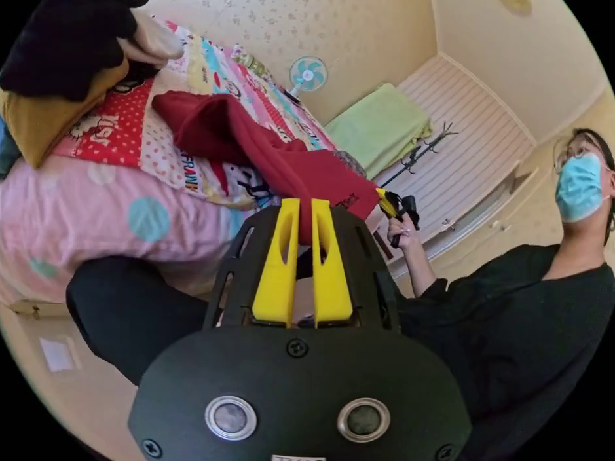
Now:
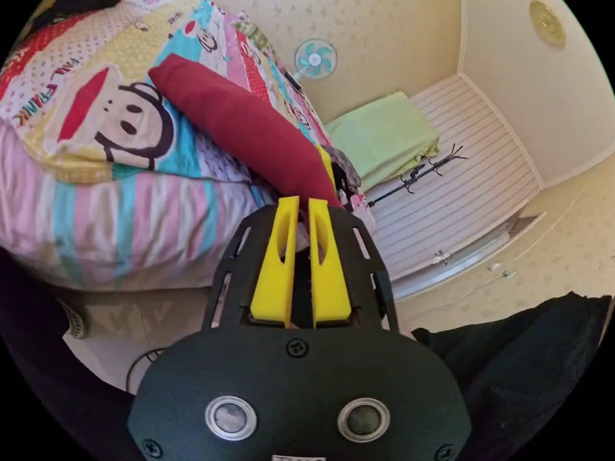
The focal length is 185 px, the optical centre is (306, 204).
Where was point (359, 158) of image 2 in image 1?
[361, 152]
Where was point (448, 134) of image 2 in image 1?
[438, 113]
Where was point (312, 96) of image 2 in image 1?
[310, 106]
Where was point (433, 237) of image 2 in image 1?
[441, 210]
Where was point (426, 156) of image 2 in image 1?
[421, 138]
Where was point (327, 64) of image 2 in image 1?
[320, 77]
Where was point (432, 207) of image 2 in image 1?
[435, 183]
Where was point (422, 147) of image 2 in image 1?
[416, 130]
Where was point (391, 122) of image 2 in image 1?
[383, 113]
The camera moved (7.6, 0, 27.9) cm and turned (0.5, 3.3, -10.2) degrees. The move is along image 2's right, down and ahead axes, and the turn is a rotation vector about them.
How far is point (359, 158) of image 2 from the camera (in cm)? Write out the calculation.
Match in image 1: (361, 152)
Lens distortion: small
Without the rotation = (361, 152) rotated by (-0.5, -3.3, 10.2) degrees = (358, 164)
Shift in y = 164 - 158 = 6 px, too small to triangulate
Depth by eye: about 238.7 cm
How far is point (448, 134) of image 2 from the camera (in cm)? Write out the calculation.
Match in image 1: (438, 113)
Lens distortion: too large to triangulate
Depth by eye: about 226.4 cm
